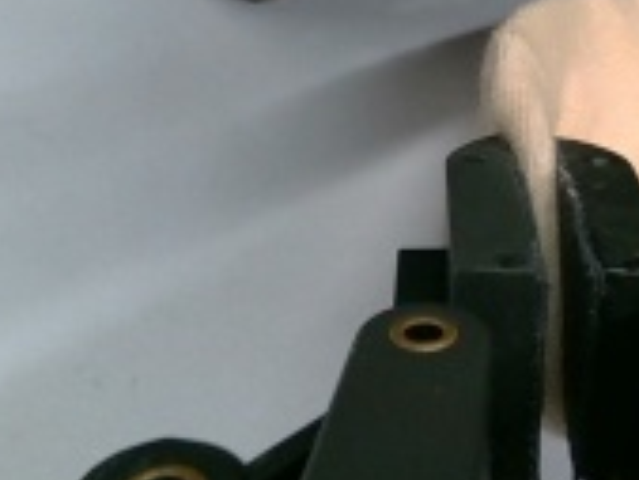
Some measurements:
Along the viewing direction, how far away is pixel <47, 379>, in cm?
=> 11.0 cm
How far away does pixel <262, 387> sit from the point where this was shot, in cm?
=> 11.6 cm
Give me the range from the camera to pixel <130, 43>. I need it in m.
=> 0.142 m
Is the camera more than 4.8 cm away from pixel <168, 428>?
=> yes
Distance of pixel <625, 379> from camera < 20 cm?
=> yes
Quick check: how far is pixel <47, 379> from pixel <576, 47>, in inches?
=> 3.7 in
